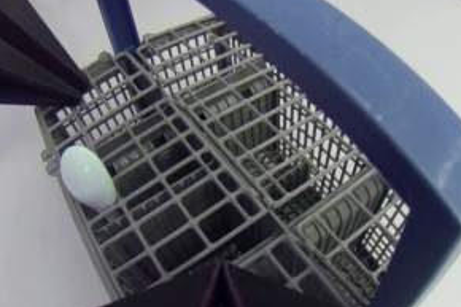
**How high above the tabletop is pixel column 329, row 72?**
It's 21.3cm up.

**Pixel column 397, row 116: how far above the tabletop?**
It's 21.1cm up.

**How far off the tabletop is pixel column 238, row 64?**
It's 12.7cm up.

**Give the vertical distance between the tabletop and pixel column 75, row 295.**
It's 0.0cm up.

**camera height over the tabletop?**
The camera is at 25.2cm.

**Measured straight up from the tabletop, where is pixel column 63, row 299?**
Its height is 0.0cm.

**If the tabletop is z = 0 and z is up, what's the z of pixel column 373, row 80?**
Its height is 21.2cm.

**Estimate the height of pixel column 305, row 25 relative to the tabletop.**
Its height is 21.5cm.

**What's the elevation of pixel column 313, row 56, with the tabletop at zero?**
It's 21.4cm up.

